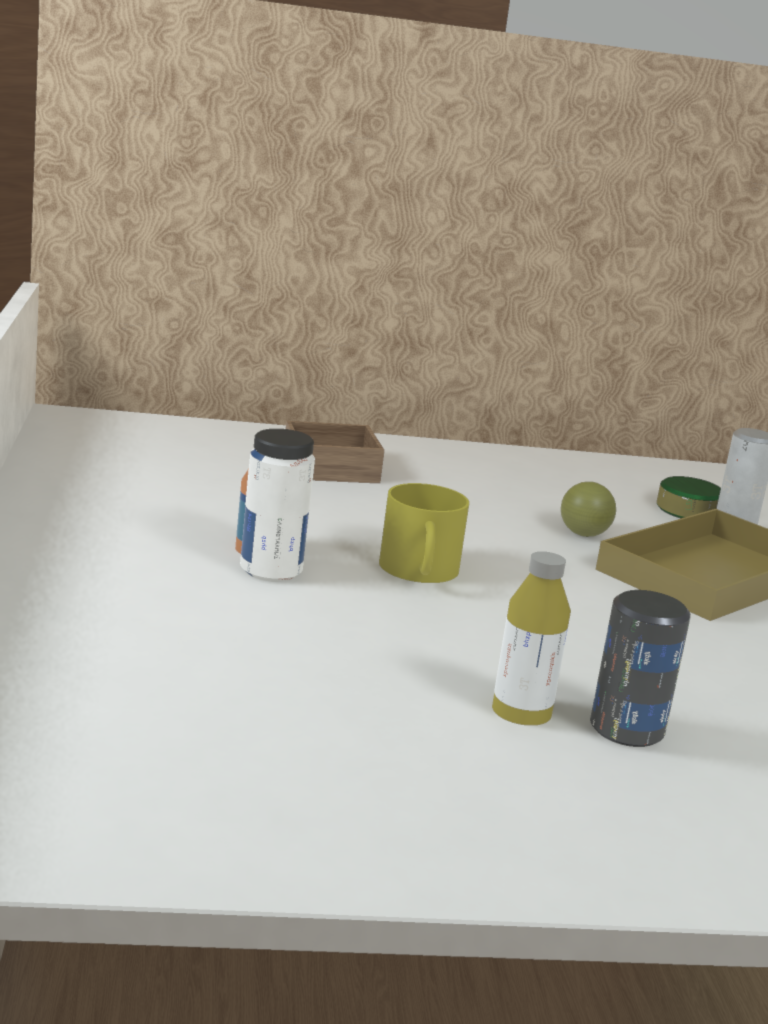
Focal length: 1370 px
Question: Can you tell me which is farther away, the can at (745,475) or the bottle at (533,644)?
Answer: can

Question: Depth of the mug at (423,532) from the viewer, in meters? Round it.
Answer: 1.4

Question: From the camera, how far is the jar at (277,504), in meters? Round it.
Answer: 1.4

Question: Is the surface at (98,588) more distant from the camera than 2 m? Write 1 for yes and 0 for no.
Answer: 0

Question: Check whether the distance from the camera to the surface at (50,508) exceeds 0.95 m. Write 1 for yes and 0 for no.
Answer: 1

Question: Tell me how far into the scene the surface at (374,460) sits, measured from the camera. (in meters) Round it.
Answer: 1.7

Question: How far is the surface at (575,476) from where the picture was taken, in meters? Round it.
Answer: 1.9

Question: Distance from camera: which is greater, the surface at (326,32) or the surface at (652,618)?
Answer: surface at (326,32)

